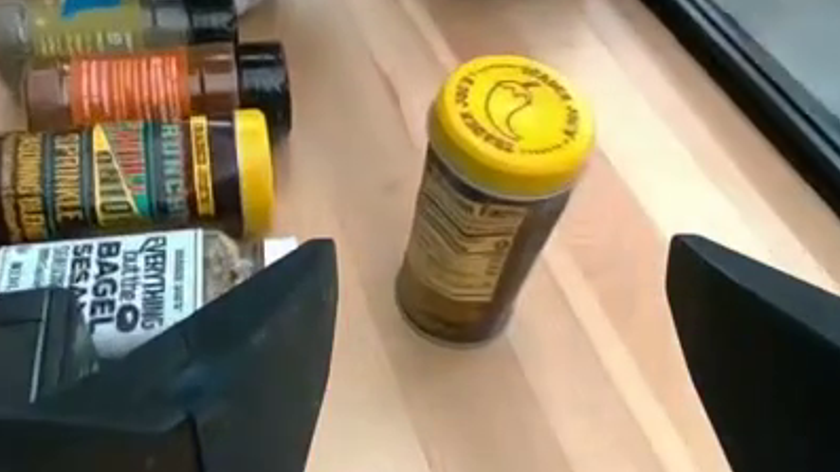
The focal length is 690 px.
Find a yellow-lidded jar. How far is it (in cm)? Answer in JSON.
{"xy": [494, 200], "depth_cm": 20.5}
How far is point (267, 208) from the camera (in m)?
0.27
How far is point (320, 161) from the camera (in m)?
0.32
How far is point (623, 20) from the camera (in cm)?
44.1
